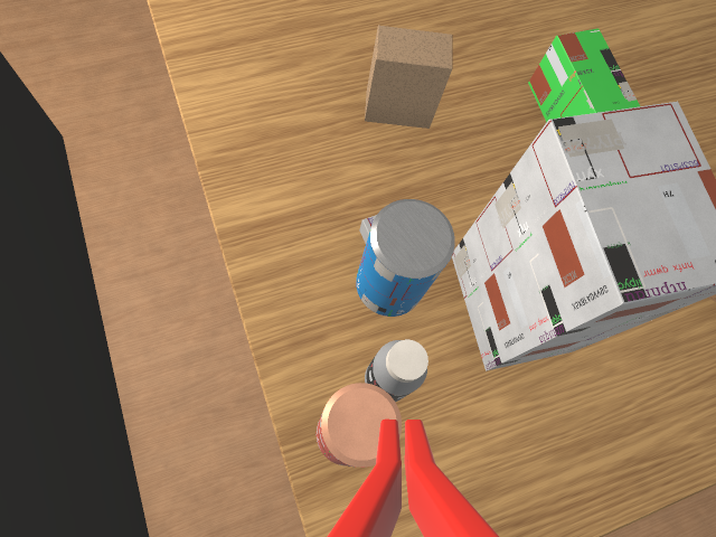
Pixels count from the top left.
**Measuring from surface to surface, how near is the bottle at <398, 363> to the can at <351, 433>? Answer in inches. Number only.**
0.5

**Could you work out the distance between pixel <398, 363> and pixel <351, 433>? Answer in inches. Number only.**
2.8

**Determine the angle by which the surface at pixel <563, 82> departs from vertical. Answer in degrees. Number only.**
0

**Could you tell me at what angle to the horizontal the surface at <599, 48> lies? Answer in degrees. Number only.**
0

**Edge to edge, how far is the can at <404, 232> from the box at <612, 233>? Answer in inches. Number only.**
1.4

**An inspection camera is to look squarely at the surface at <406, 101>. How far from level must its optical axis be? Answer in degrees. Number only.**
0

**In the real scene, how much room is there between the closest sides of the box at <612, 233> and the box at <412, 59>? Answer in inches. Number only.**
5.8

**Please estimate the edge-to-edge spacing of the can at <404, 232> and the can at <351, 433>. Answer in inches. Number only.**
3.4

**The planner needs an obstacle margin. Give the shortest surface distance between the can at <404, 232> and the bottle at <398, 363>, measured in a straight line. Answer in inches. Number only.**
1.4

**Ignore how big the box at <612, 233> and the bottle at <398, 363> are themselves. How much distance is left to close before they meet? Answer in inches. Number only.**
2.8

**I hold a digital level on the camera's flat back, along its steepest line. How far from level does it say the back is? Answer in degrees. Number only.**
21

